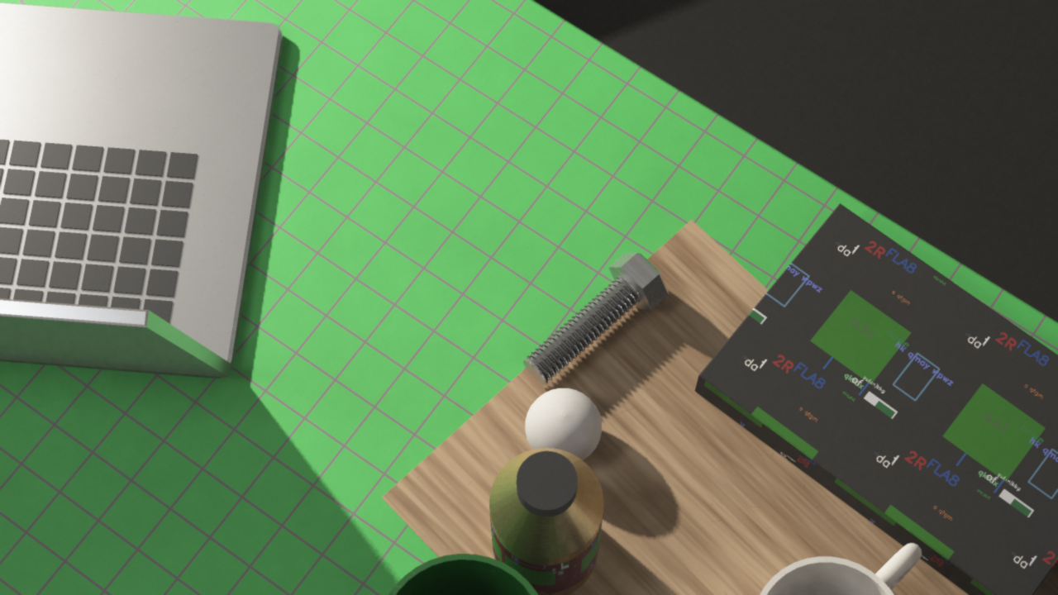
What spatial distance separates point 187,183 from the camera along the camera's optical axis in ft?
3.608

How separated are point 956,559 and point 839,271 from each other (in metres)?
0.176

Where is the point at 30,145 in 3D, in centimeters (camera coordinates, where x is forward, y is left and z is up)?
(110.9, 29.8, 9.1)

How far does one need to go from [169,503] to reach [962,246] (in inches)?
43.99

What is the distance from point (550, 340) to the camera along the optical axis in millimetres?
1052

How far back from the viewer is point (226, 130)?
3.654 feet

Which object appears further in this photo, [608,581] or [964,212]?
[964,212]

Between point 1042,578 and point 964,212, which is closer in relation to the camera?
point 1042,578

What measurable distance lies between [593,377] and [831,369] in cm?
13.5

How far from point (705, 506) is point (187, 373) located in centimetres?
30.4

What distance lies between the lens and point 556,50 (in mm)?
1147

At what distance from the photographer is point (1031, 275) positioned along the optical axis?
1918 millimetres

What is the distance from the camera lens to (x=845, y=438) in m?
1.022

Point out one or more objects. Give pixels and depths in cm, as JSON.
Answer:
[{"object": "bolt", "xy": [599, 315], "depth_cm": 105.4}]

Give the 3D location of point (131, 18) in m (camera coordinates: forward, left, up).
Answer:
(1.143, 0.245, 0.172)

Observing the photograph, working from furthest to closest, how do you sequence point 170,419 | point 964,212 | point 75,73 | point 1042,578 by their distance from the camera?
point 964,212 > point 75,73 > point 170,419 > point 1042,578

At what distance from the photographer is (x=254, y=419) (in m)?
1.058

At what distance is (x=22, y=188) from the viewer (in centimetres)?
109.9
